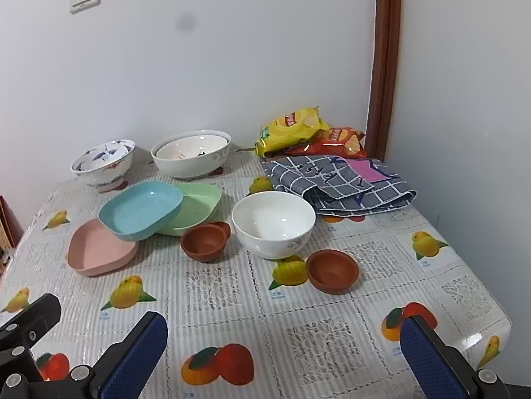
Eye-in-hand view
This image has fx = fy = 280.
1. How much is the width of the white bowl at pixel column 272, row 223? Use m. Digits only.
0.119
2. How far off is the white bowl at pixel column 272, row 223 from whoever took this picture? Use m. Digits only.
0.452
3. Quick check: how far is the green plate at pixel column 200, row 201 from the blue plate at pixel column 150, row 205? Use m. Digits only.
0.103
